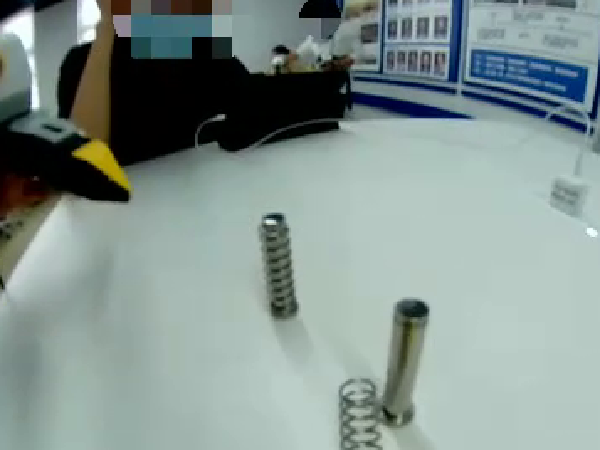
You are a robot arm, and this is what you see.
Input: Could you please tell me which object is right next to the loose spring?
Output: The smooth, bare metal pin is right next to the loose spring.
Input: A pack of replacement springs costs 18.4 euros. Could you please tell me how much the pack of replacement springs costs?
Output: The pack of replacement springs costs 18.4 euros.
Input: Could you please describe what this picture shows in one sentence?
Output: Two upright metal pins, one with a spring around it, and a loose spring are on a white table, with a black and yellow gripper tip at the left and a person and wall posters in the background.
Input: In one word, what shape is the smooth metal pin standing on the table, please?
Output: Cylindrical
Input: how far past the surface at [325, 237] is the surface at [158, 195], depth-wise
Output: 146 millimeters
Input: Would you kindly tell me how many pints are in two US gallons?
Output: 16 US pints
